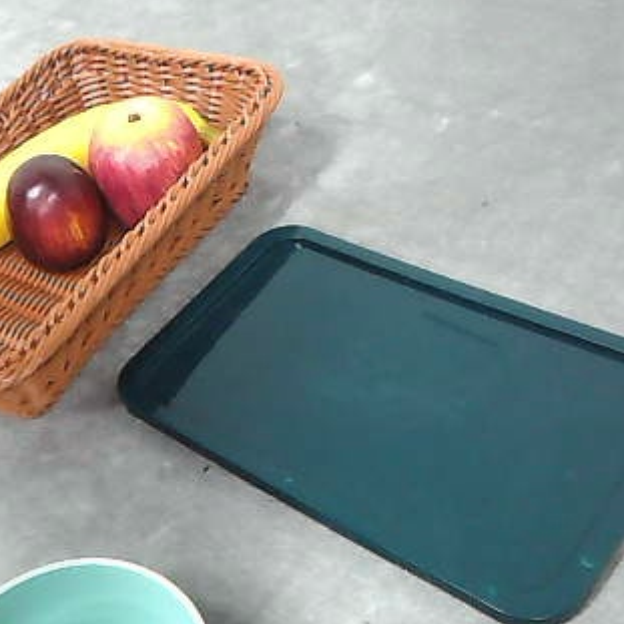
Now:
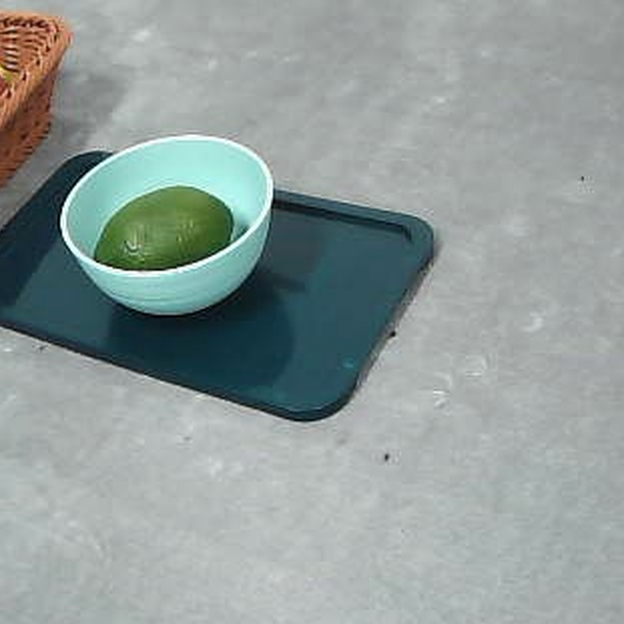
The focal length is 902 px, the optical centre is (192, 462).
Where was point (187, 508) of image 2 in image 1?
out of view
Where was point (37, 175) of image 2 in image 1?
[226, 246]
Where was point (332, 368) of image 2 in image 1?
[563, 562]
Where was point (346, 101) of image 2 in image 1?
[608, 186]
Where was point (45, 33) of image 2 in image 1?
[254, 83]
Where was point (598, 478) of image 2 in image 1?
out of view
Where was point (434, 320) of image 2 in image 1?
out of view
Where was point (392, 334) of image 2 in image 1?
out of view
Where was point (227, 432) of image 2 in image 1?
out of view
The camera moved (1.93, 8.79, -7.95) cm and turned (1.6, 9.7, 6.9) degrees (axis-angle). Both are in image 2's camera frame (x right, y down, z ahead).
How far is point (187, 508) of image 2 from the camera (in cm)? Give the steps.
Same point in image 1: out of view, so can't triangulate
Estimated depth ≈ 45.0 cm
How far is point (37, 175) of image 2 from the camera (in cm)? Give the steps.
Same point in image 1: (226, 246)
Lens distortion: small
Corrected for the turn = (226, 246) rotated by (-1.6, -9.7, -6.9) degrees = (48, 277)
Parallax in y = 277 - 175 = 102 px
Pixels from centre = 277 - 462 = -185 px
Depth = (focal length * move down - pixels from centre * move ahead) / parallax = (902 * 8.79 - (-185) * (-7.95)) / 102 = (7928.58 - 1470.75) / 102 = 6457.83 / 102 = 63.3 cm
